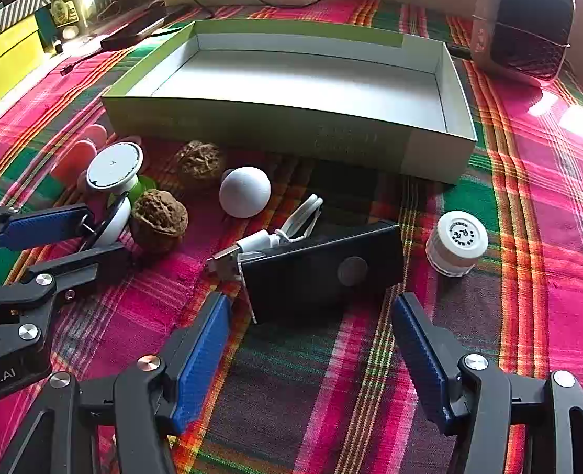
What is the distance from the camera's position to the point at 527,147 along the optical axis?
0.20m

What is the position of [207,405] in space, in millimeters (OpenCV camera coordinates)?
(-34, 67, 113)

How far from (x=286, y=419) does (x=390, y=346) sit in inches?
2.03

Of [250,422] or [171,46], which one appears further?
[171,46]

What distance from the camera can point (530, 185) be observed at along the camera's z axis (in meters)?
0.17

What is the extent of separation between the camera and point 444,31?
340mm

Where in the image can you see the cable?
(294,228)

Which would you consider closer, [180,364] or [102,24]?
[180,364]

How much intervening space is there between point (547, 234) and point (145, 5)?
28.72 inches

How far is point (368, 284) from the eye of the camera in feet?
0.42

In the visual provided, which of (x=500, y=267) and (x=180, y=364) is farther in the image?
(x=500, y=267)

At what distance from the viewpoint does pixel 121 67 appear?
0.939 feet

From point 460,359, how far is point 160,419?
0.08 meters

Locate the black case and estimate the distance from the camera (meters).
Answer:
(327, 272), 0.122 meters

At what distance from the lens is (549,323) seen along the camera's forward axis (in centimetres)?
12.0

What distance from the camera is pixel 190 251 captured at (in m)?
0.15

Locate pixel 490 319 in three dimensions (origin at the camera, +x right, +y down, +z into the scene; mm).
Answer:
(92, 40, 127)

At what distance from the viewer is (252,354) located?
0.12 metres

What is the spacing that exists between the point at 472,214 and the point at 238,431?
0.16 m
